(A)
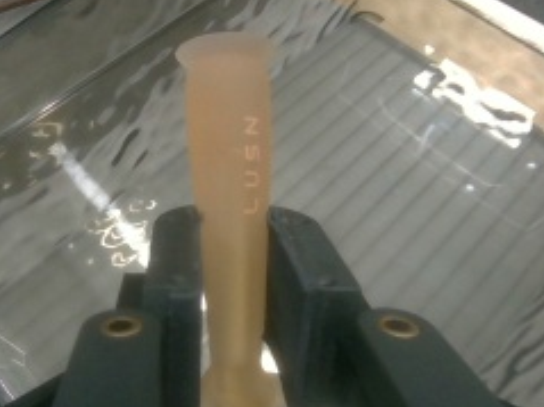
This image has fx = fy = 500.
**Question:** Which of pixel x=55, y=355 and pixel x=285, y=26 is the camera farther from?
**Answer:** pixel x=285, y=26

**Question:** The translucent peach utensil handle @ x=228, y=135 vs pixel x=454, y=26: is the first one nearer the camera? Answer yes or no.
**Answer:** yes

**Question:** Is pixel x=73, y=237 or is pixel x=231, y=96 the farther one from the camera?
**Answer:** pixel x=73, y=237

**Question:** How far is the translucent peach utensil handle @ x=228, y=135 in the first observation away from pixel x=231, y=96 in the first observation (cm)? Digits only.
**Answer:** 0.7

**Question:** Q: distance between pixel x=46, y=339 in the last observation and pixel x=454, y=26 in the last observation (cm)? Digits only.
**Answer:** 23.5

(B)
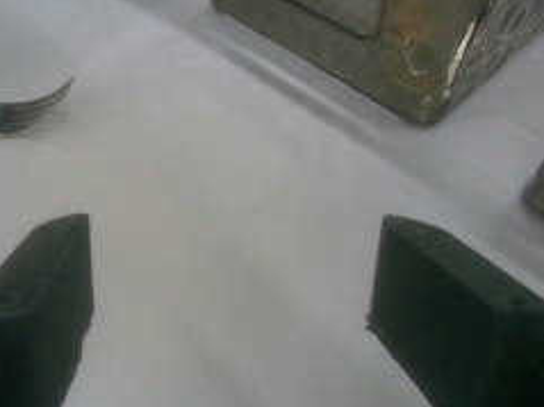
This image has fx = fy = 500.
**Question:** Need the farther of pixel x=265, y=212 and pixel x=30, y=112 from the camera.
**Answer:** pixel x=30, y=112

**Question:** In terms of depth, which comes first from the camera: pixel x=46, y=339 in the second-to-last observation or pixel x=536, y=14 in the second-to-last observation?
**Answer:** pixel x=46, y=339 in the second-to-last observation

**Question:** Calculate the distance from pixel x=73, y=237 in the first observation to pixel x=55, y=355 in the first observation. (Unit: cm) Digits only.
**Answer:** 4.9

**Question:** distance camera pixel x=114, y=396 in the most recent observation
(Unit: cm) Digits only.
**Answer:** 16.7

